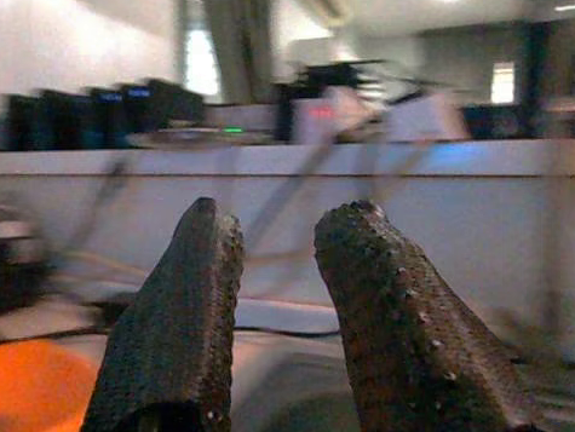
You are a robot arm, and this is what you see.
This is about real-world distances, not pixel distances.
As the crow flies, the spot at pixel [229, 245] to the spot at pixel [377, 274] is 27 mm.
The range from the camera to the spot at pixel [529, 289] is 492 mm.
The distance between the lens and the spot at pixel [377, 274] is 78 mm.
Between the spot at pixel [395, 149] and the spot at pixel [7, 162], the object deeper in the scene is the spot at pixel [7, 162].
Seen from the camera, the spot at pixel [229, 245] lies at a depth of 89 mm.
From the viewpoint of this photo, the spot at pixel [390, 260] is 77 mm away.
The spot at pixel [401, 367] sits 68 mm from the camera.
